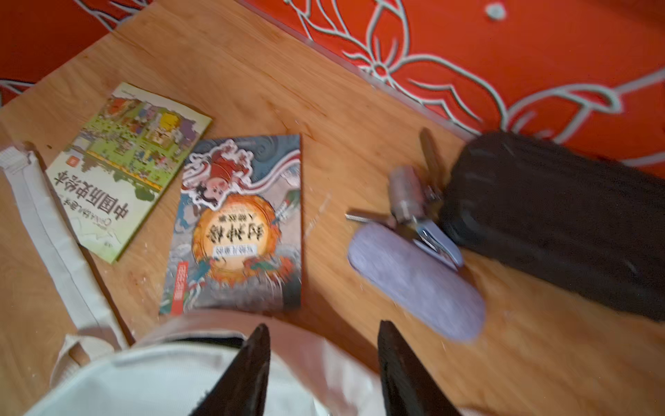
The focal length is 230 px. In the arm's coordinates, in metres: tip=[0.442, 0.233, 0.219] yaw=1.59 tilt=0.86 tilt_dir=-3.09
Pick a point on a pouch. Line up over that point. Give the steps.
Pouch: at (418, 278)
Where the gripper would land: (328, 314)
Error right in the image ≈ 0.100 m
Error up in the image ≈ 0.035 m
Image right, in the arm's axes = (cos(yaw), sin(yaw)) = (cos(1.59), sin(1.59)) = (-0.019, 1.000)
Image up, in the arm's axes = (-sin(yaw), cos(yaw)) = (-1.000, -0.019)
Move = error right × image right + error up × image up = 0.100 × (-0.019, 1.000) + 0.035 × (-1.000, -0.019) = (-0.037, 0.099) m
Goal = tip + move = (0.442, 0.233) + (-0.037, 0.099) = (0.405, 0.332) m
Length of the move = √((-0.037)² + 0.099²) = 0.106 m
Lined up already (within 0.02 m)? 0.106 ≥ 0.02, so no
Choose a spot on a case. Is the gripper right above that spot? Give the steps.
Case: at (558, 222)
Where the gripper would land: (328, 314)
Error right in the image ≈ 0.240 m
Error up in the image ≈ 0.082 m
Image right, in the arm's axes = (cos(yaw), sin(yaw)) = (cos(1.59), sin(1.59)) = (-0.019, 1.000)
Image up, in the arm's axes = (-sin(yaw), cos(yaw)) = (-1.000, -0.019)
Move = error right × image right + error up × image up = 0.240 × (-0.019, 1.000) + 0.082 × (-1.000, -0.019) = (-0.087, 0.238) m
Goal = tip + move = (0.442, 0.233) + (-0.087, 0.238) = (0.355, 0.471) m
Length of the move = √((-0.087)² + 0.238²) = 0.253 m
Lined up (within 0.02 m)? 0.253 ≥ 0.02, so no
